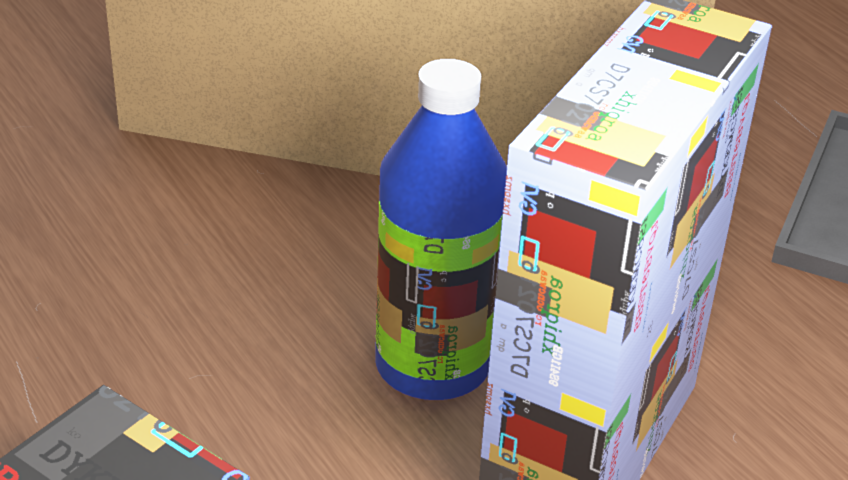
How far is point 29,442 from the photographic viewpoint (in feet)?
2.179

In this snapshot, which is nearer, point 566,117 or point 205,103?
point 566,117

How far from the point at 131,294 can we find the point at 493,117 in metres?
0.249

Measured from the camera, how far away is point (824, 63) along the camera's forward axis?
1.091m

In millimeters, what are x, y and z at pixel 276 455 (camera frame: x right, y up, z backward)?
(-77, -112, -748)

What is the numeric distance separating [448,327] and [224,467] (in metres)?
0.154

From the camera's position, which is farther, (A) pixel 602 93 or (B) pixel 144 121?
(B) pixel 144 121

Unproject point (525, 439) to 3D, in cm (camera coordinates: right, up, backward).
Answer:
(4.7, -9.2, -66.2)

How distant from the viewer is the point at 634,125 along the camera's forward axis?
0.588 m

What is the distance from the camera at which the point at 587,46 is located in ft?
2.811

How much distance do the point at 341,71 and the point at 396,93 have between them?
3.8 centimetres

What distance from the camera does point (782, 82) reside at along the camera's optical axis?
106.7cm

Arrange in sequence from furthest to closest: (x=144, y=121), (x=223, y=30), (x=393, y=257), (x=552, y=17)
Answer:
(x=144, y=121) > (x=223, y=30) > (x=552, y=17) > (x=393, y=257)

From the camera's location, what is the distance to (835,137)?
1.005 m

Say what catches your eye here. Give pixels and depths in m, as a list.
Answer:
- bottle (439, 241): 0.718 m

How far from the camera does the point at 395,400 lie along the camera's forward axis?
78.4 centimetres

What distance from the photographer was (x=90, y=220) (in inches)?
35.46

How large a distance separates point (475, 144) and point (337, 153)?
0.844 ft
